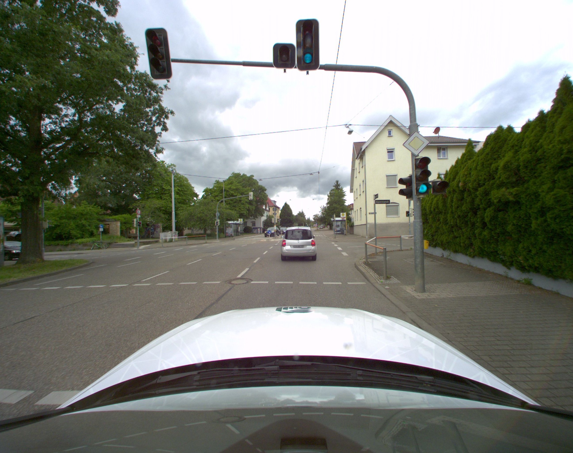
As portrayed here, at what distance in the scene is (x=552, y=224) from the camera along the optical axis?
367 centimetres

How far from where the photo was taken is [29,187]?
8.87 meters

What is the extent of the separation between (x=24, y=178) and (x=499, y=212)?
1695 centimetres

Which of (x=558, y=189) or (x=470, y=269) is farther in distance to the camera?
(x=470, y=269)

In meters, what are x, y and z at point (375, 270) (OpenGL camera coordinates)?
(2.80, -1.46, -7.03)

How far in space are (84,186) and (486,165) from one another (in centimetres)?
1585

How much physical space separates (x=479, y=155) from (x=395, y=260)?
15.1 feet

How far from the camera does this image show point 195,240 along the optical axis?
105 ft

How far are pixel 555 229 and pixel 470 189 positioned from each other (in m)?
2.53

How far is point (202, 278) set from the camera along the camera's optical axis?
6844mm

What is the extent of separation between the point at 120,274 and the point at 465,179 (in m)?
12.0

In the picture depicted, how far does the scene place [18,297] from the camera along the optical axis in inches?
216

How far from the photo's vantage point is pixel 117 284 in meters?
6.56

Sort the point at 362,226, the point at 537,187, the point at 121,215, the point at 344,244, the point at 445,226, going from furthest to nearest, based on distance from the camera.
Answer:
the point at 121,215 → the point at 362,226 → the point at 344,244 → the point at 445,226 → the point at 537,187

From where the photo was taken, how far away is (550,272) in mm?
4130

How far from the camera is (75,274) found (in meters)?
8.69

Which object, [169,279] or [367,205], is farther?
[367,205]

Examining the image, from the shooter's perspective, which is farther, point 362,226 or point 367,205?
point 362,226

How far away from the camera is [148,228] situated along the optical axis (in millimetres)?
39336

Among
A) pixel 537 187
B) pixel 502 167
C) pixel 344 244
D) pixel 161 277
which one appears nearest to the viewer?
pixel 537 187

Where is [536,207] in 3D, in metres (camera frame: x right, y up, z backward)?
(4.61, 0.32, -4.02)

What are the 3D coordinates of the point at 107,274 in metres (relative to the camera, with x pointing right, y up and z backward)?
(-7.11, -1.89, -8.34)

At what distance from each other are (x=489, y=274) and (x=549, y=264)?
186 centimetres
